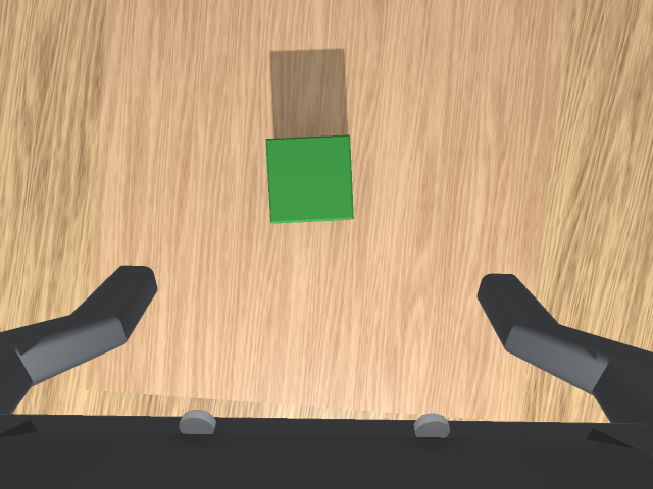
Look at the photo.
the depth at the block at (309, 178) in centimetres?
Approximately 19.8 cm.

Estimate the distance that separates pixel (630, 242) and pixel (264, 221). I need it in centimetres.
About 24.2 cm, straight-line.

At what distance from the camera does pixel (410, 113) appear in centimetres?
24.1 cm or so.

camera to pixel (630, 242) distance pls
I need it in centimetres.
Its depth is about 25.1 cm.

